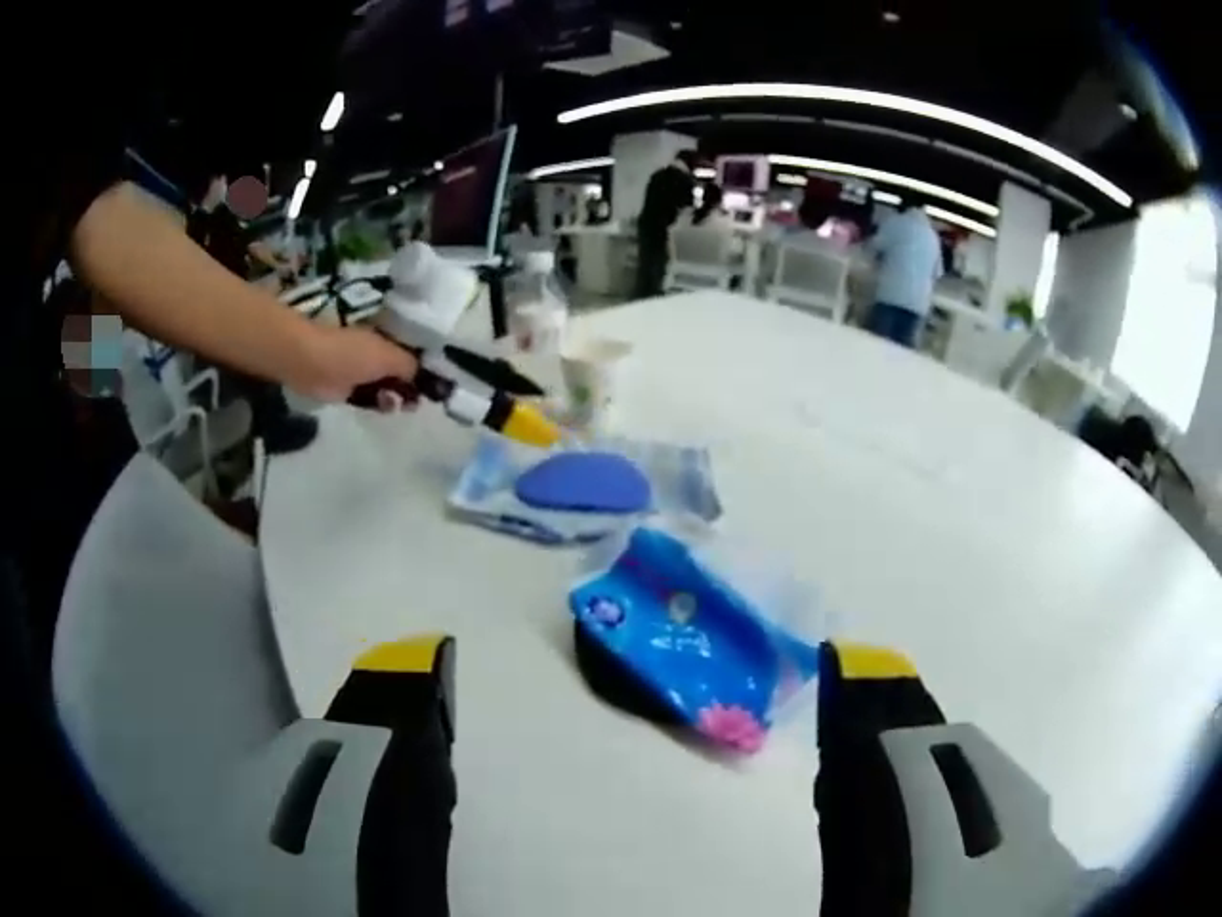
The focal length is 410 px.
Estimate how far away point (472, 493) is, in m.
0.31
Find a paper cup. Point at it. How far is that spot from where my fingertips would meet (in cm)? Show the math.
Where the fingertips would meet: at (661, 629), depth: about 12.8 cm
Paper cup: at (592, 363), depth: about 37.8 cm
Forward = object depth - fingertip depth = 37.8 - 12.8 = 25.0 cm
Right of the fingertips: about -4.5 cm
Down from the fingertips: about -15.1 cm
Straight-line distance = sqrt(forward^2 + right^2 + down^2) = sqrt(25.0^2 + (-4.5)^2 + (-15.1)^2) = 29.6 cm
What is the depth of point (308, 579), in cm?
24.0
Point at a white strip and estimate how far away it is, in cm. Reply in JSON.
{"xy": [604, 161], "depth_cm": 450.0}
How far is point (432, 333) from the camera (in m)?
0.27
